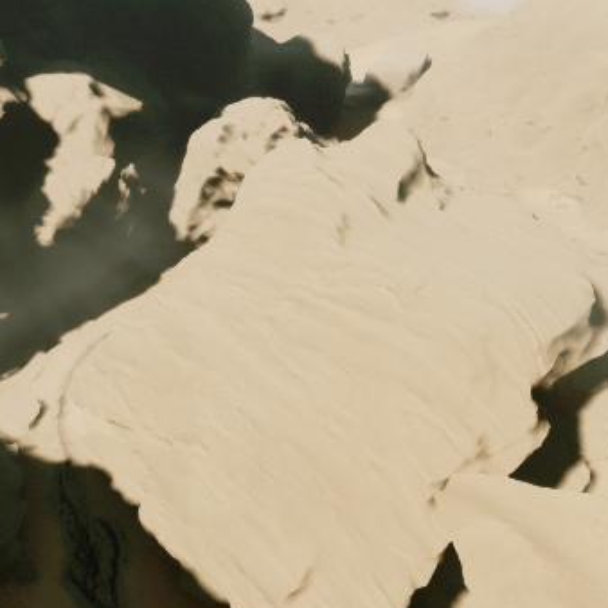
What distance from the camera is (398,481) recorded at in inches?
958

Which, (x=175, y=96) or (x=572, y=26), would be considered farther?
(x=175, y=96)

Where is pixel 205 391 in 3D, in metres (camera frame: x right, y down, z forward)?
(-4.91, 4.24, 28.27)

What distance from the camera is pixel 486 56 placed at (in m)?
62.0

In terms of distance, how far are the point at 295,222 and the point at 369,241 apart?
15.0 ft

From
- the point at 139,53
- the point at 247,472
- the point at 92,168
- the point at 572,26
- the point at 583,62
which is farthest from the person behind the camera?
the point at 139,53

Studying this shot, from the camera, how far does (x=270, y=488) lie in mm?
24991

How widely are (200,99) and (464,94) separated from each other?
93.4 ft

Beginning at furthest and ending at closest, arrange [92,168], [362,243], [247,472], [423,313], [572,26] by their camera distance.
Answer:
[572,26], [92,168], [362,243], [423,313], [247,472]

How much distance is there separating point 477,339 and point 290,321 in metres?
9.07

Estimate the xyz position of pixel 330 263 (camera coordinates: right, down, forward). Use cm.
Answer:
(129, -221, 3058)

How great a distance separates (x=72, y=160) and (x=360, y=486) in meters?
36.9

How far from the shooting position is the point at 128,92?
52619 mm

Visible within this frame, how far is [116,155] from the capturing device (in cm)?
5027

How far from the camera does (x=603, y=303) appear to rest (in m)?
30.7

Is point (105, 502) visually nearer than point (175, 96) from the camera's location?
Yes

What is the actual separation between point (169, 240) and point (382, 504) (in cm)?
3480

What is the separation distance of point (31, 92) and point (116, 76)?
8774mm

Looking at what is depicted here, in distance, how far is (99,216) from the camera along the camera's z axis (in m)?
48.8

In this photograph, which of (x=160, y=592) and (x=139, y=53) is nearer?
(x=160, y=592)

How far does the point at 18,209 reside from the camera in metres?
45.6

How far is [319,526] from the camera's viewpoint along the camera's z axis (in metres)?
24.7

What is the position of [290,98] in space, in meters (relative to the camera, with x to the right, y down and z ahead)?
(-2.02, -27.88, 76.61)
